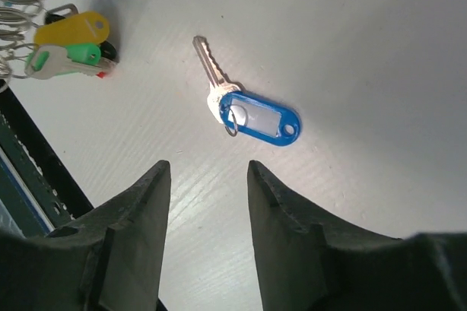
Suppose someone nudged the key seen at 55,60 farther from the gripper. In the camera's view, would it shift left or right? left
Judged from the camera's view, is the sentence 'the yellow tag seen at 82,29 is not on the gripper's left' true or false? false
